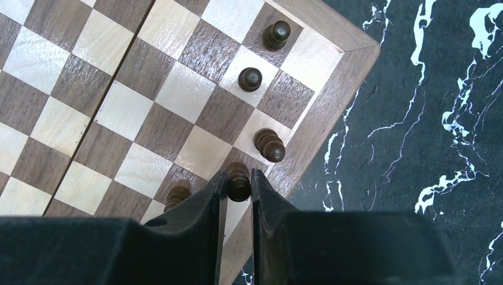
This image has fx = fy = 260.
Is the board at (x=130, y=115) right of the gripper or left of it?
left
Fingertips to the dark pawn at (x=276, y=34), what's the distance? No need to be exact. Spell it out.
eight centimetres
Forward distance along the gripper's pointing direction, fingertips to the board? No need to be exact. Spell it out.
four centimetres
